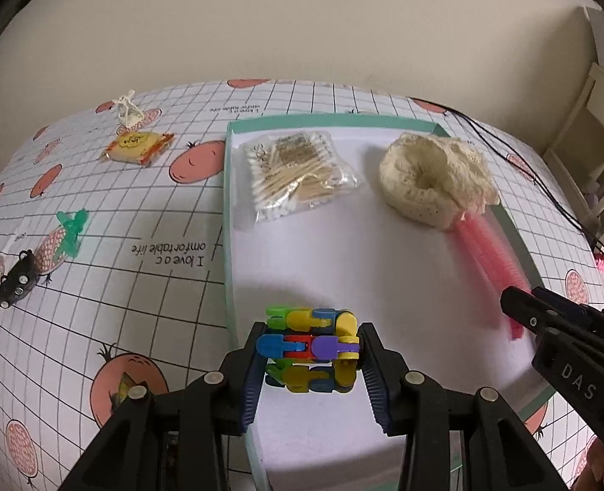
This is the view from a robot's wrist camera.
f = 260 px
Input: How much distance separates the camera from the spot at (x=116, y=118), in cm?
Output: 30.9
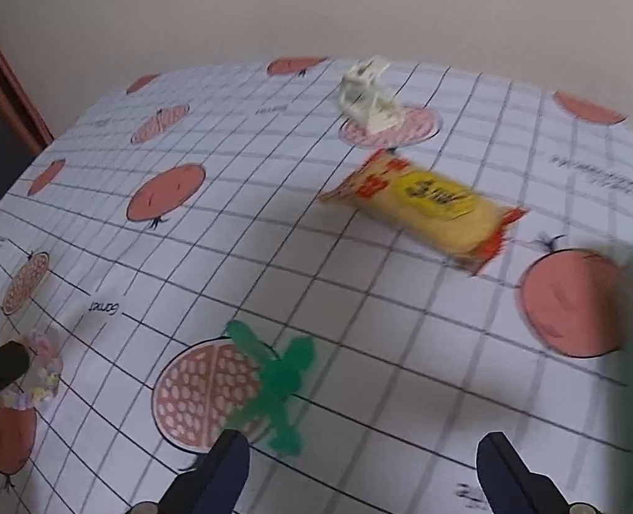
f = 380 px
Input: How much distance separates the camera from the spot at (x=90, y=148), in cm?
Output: 41.7
